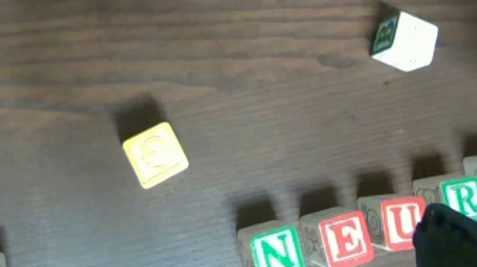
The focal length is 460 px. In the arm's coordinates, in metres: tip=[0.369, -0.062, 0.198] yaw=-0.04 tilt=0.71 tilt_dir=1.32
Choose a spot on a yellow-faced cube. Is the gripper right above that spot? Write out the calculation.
Yellow-faced cube: at (156, 157)
Where the gripper would land: (129, 196)
Gap right in the image ≈ 0.013 m
Gap up in the image ≈ 0.024 m
Image right, in the arm's axes = (cos(yaw), sin(yaw)) = (cos(-0.04), sin(-0.04)) = (0.999, -0.040)
Image up, in the arm's axes = (-sin(yaw), cos(yaw)) = (0.040, 0.999)
Move = gap right * image right + gap up * image up = 0.013 * (0.999, -0.040) + 0.024 * (0.040, 0.999) = (0.014, 0.023) m
Goal = tip + move = (0.369, -0.062) + (0.014, 0.023) = (0.383, -0.039) m
Length of the move = sqrt(0.014^2 + 0.023^2) = 0.027 m
Lined up (within 0.02 m)? 0.027 >= 0.02, so no
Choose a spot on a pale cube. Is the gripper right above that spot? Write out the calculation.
Pale cube: at (408, 34)
Where the gripper would land: (129, 196)
Gap right in the image ≈ 0.183 m
Gap up in the image ≈ 0.109 m
Image right, in the arm's axes = (cos(yaw), sin(yaw)) = (cos(-0.04), sin(-0.04)) = (0.999, -0.040)
Image up, in the arm's axes = (-sin(yaw), cos(yaw)) = (0.040, 0.999)
Move = gap right * image right + gap up * image up = 0.183 * (0.999, -0.040) + 0.109 * (0.040, 0.999) = (0.187, 0.102) m
Goal = tip + move = (0.369, -0.062) + (0.187, 0.102) = (0.556, 0.040) m
Length of the move = sqrt(0.187^2 + 0.102^2) = 0.213 m
Lined up (within 0.02 m)? 0.213 >= 0.02, so no
